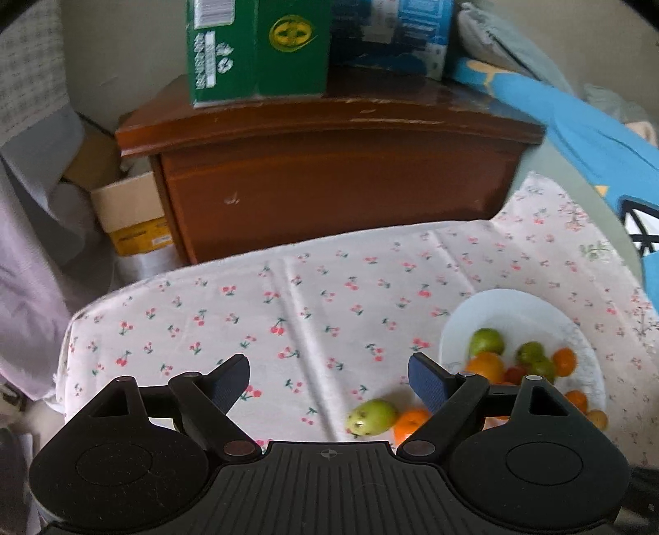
**how far is the brown wooden cabinet at pixel (329, 173) from the cardboard box at pixel (127, 214) in real life
(Unit: inches)**
11.9

**Find the distance between the green carton at pixel (255, 45) and the camera. (Unit: inches)**
7.0

**Which is more close to camera, the green fruit at pixel (371, 416) or the point at (500, 188)?**
green fruit at pixel (371, 416)

**Which one is farther, camera-wise: the cardboard box at pixel (127, 214) or the point at (300, 146)?**
cardboard box at pixel (127, 214)

